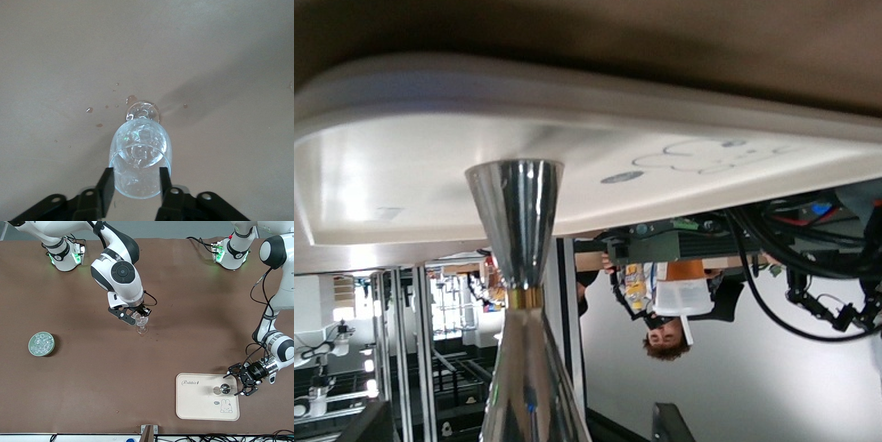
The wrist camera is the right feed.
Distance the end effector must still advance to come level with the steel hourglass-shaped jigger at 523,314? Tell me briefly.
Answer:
Estimated 1.4 cm.
